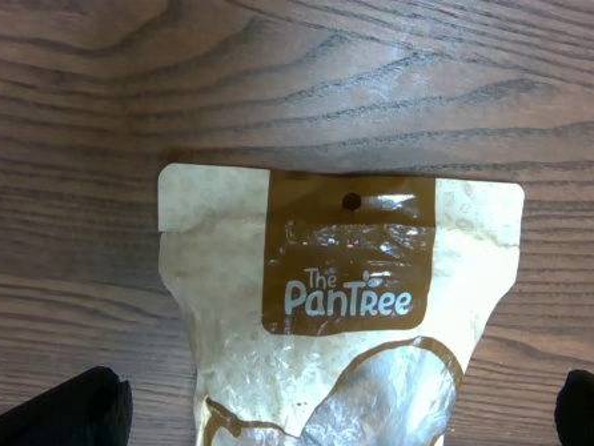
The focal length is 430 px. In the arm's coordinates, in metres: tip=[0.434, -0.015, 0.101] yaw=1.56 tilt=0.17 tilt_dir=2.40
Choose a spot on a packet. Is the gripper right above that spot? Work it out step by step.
Packet: pixel (337, 274)
Where the gripper would land: (303, 260)
Offset right in the picture ≈ 0.013 m
Offset up in the picture ≈ -0.006 m
Picture right, in the arm's axes = (cos(yaw), sin(yaw)) = (cos(1.56), sin(1.56)) = (0.011, 1.000)
Picture up, in the arm's axes = (-sin(yaw), cos(yaw)) = (-1.000, 0.011)
Move = offset right × picture right + offset up × picture up = 0.013 × (0.011, 1.000) + (-0.006) × (-1.000, 0.011) = (0.006, 0.013) m
Goal = tip + move = (0.434, -0.015) + (0.006, 0.013) = (0.440, -0.002) m
Distance to move = √(0.006² + 0.013²) = 0.014 m
Lined up (within 0.02 m)? 0.014 < 0.02, so yes
